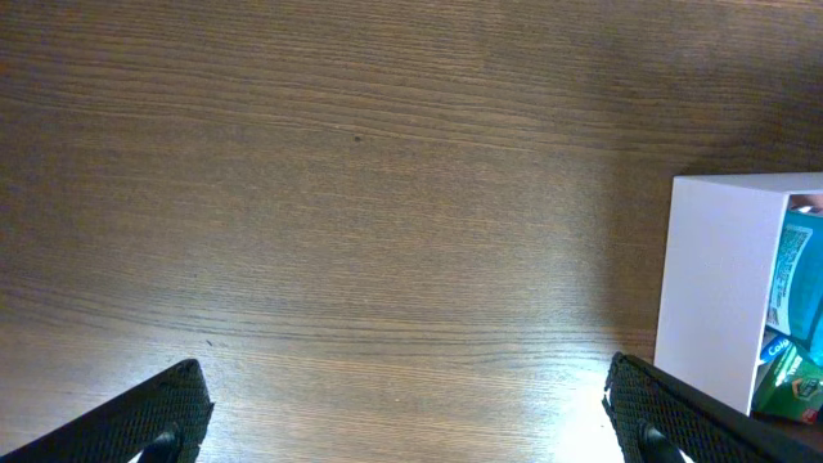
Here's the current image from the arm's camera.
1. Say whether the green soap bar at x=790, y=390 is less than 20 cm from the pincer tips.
no
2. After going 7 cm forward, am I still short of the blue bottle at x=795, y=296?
yes
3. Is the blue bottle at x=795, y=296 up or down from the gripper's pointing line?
down
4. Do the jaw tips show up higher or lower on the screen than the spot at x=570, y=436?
higher
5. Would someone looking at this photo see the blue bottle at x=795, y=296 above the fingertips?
yes
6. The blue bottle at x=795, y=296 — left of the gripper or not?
no
